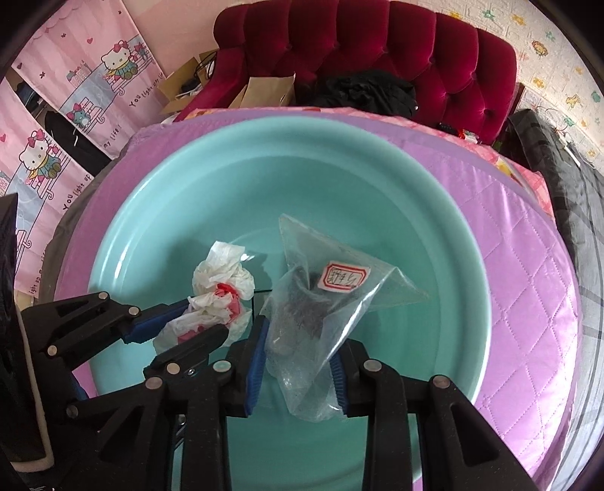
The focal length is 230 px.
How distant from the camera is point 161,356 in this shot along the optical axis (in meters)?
0.10

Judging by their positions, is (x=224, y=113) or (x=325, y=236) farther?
(x=224, y=113)

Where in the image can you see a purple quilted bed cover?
(529, 272)

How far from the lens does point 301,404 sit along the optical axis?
103 mm

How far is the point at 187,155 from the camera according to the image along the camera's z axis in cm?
15.3

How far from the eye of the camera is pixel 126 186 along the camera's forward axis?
0.920 feet

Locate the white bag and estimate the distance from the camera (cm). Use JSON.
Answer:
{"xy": [219, 295], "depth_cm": 13.7}

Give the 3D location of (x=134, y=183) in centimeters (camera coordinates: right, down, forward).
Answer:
(-25.4, -12.2, 27.8)

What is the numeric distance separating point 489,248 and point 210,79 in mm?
1096

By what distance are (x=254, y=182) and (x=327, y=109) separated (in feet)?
0.76

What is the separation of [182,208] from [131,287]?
0.08 meters

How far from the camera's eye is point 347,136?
0.440ft

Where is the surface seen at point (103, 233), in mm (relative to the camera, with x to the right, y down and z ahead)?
(-299, -44, 262)

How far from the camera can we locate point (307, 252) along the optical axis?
12.0 cm

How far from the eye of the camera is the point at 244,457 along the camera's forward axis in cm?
11.6

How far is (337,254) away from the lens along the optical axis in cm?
10.7

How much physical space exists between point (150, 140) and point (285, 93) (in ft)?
2.01

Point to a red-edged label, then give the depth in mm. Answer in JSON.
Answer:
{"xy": [343, 277], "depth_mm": 96}

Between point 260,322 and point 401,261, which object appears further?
point 401,261

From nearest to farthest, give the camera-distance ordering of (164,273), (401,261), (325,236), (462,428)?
(462,428)
(325,236)
(401,261)
(164,273)
